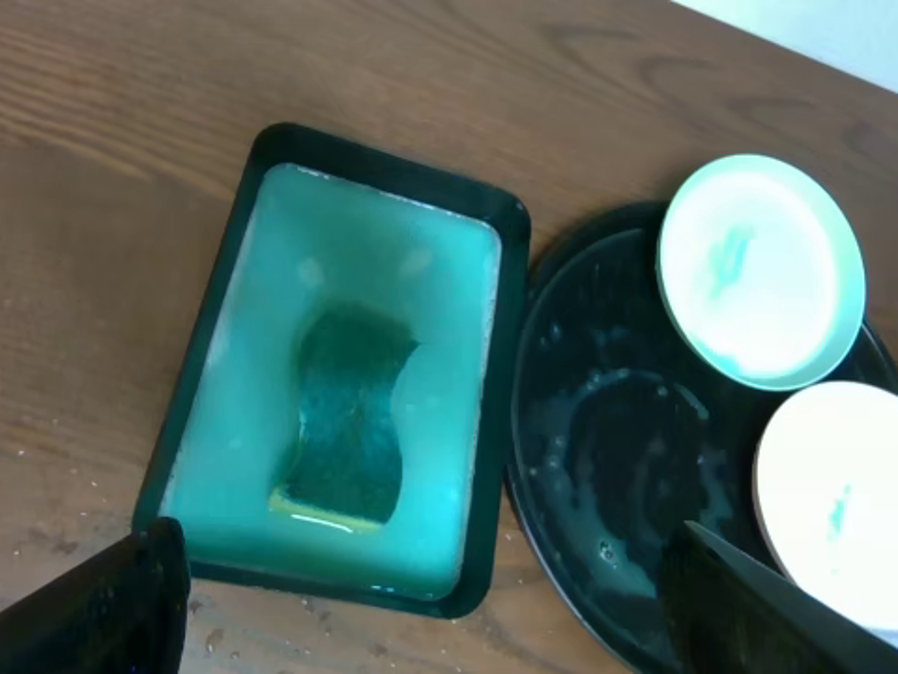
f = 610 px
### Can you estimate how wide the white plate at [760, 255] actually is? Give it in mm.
Somewhere near 188mm.

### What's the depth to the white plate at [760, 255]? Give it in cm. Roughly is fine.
About 48cm.

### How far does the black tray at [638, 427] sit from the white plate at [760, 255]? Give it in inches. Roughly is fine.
Just about 7in.

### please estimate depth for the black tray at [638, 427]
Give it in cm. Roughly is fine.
The depth is 42cm.

